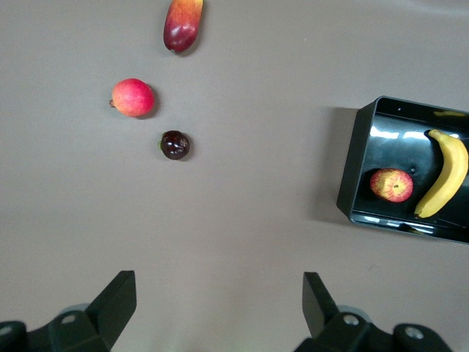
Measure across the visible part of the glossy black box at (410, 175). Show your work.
Physical size ≈ 27.2 cm
Opposite edges: (401, 231), (423, 104)
Apparent size = √((423 − 401)² + (231 − 104)²) = 129 px
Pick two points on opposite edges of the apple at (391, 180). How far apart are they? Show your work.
Physical size ≈ 6.8 cm
Opposite edges: (391, 168), (391, 202)
Apparent size = 202 − 168 = 34 px
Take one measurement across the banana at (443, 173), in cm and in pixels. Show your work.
Physical size ≈ 15.9 cm
Opposite edges: (437, 211), (451, 136)
Apparent size = √((451 − 437)² + (211 − 136)²) = 76 px
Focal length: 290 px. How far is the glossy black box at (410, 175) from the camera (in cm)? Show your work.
Depth = focal length × physical size ÷ apparent size = 290 × 27.2 ÷ 129 = 61.1 cm
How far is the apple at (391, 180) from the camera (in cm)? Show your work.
Depth = focal length × physical size ÷ apparent size = 290 × 6.8 ÷ 34 = 58.0 cm
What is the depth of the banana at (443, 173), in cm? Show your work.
Depth = focal length × physical size ÷ apparent size = 290 × 15.9 ÷ 76 = 60.7 cm
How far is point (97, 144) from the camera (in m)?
0.623
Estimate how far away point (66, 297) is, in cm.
66.6
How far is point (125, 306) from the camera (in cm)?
13.8
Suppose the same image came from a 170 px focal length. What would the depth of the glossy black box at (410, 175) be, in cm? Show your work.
Depth = focal length × physical size ÷ apparent size = 170 × 27.2 ÷ 129 = 35.8 cm
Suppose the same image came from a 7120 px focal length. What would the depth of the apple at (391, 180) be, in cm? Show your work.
Depth = focal length × physical size ÷ apparent size = 7120 × 6.8 ÷ 34 = 1424.0 cm
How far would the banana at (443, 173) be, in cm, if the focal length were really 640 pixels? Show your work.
Depth = focal length × physical size ÷ apparent size = 640 × 15.9 ÷ 76 = 133.9 cm
